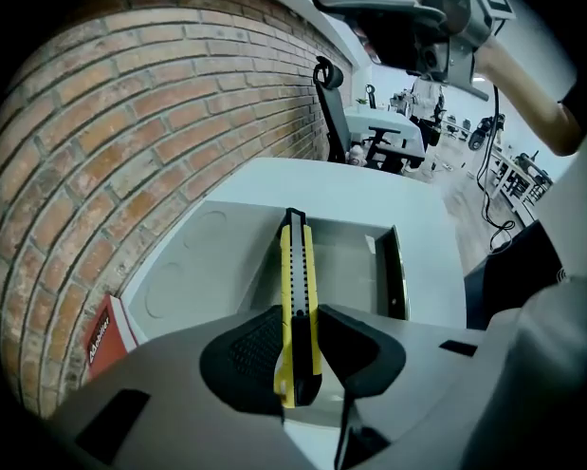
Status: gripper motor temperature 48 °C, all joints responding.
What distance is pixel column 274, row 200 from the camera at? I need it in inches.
11.7
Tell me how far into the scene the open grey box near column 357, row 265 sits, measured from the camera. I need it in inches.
7.2
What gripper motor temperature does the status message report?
48 °C
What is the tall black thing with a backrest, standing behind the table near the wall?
An office chair
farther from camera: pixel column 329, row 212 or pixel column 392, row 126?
pixel column 392, row 126
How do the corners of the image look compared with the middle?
Darker, with black corners
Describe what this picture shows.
A gripper holds a yellow and black object over an open box on a white table beside a brick wall, with a workshop or office space in the background.
